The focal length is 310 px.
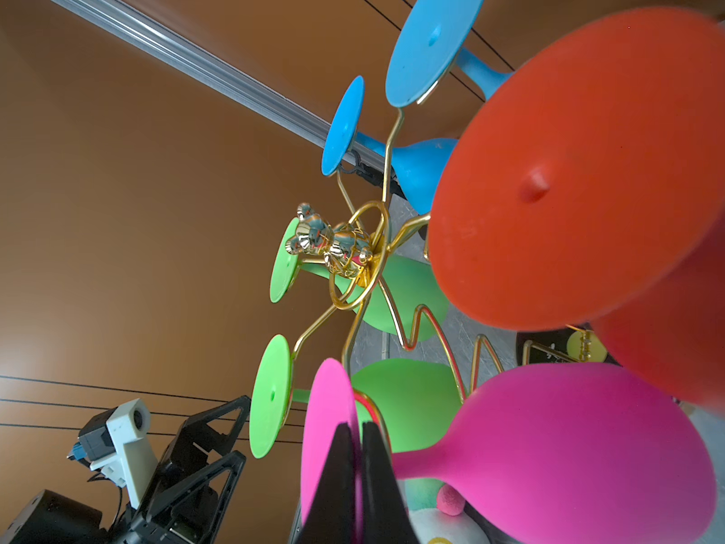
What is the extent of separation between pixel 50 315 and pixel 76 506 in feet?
1.274

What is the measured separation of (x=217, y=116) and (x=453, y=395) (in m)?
0.683

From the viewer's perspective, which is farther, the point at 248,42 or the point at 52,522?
the point at 248,42

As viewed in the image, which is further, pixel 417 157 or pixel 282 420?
pixel 417 157

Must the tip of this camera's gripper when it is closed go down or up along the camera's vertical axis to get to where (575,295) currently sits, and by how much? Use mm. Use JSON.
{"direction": "up", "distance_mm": 43}

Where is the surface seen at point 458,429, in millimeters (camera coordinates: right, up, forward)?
(42, -64, 137)

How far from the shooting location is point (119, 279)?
22.76 inches

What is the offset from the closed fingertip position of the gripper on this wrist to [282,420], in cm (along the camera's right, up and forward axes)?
(-4.6, -3.5, 8.9)

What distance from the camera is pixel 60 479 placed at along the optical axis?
553 mm

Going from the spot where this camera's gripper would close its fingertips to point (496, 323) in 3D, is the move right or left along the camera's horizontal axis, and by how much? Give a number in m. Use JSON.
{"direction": "right", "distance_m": 0.036}

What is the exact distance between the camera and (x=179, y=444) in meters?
0.354

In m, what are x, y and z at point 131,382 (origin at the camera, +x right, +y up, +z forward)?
(-0.451, -0.202, 0.595)

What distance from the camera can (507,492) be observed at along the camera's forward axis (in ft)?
0.393

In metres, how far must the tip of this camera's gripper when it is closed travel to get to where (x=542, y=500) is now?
0.077

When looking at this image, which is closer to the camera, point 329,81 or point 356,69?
point 356,69

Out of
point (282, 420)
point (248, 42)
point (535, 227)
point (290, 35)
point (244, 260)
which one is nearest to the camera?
point (535, 227)

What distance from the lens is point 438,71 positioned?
14.1cm

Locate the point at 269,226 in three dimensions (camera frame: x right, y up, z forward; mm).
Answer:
(-218, 101, 707)

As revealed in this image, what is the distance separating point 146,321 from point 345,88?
58.5cm

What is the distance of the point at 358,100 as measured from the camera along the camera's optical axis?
22.1 centimetres

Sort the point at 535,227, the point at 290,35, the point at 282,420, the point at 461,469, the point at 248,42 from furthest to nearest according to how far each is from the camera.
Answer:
1. the point at 248,42
2. the point at 290,35
3. the point at 282,420
4. the point at 461,469
5. the point at 535,227

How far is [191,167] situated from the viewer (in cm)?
62.6

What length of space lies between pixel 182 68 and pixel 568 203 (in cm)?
77.0

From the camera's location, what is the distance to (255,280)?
27.43 inches

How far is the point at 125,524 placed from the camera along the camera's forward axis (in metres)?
0.301

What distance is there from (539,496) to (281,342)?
164 millimetres

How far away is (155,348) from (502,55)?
0.777 metres
